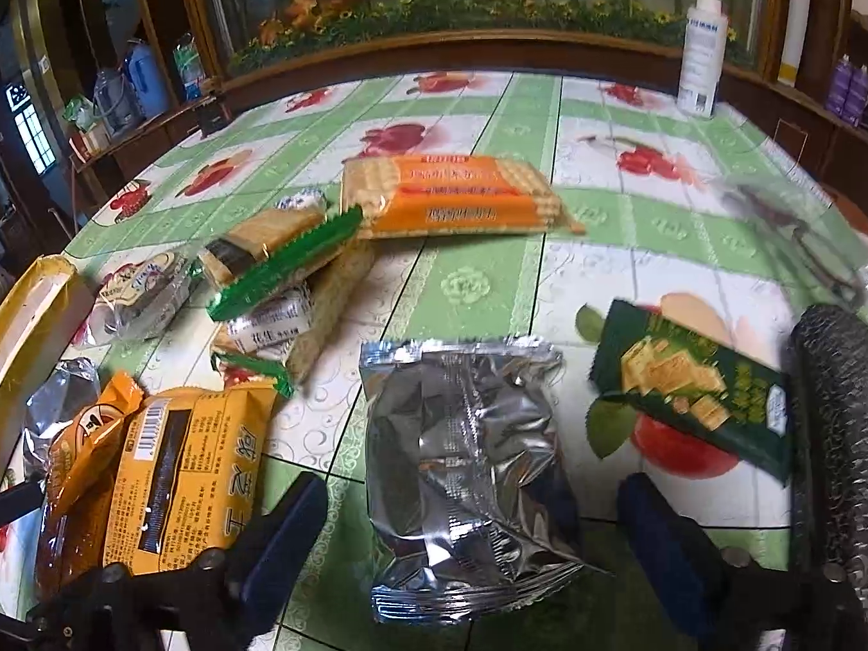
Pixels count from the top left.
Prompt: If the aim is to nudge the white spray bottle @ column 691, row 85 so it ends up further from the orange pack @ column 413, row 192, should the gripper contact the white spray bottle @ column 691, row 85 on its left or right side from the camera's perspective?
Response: Left

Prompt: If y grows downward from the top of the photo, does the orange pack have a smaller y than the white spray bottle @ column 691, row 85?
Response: No

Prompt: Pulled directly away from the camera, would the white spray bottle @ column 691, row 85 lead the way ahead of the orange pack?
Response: Yes

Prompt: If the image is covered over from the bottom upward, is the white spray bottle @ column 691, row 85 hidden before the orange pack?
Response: No

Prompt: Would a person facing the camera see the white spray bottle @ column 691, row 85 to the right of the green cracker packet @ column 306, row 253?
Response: No

